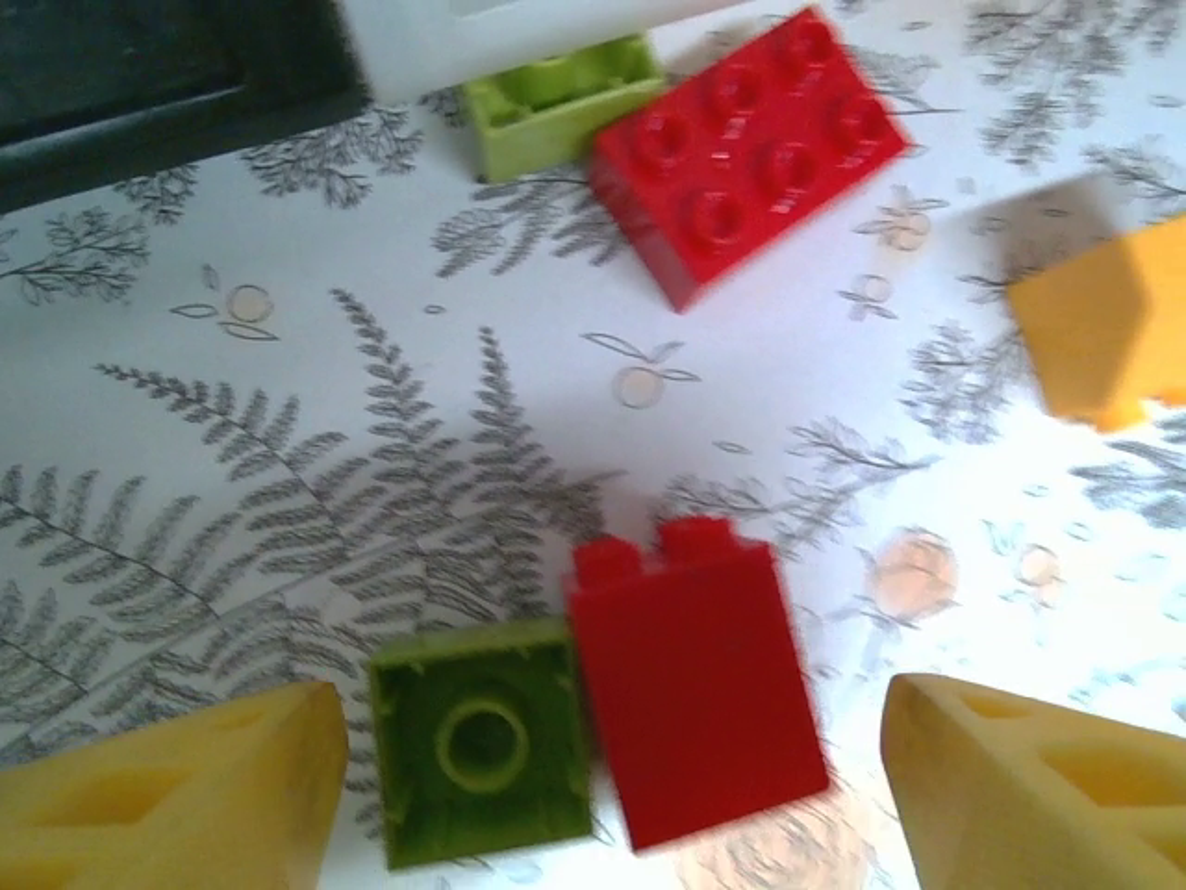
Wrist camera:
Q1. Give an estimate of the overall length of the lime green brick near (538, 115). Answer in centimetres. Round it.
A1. 3 centimeters

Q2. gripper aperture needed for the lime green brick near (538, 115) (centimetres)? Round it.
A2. 2 centimeters

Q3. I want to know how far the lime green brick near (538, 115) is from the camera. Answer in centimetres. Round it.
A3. 12 centimeters

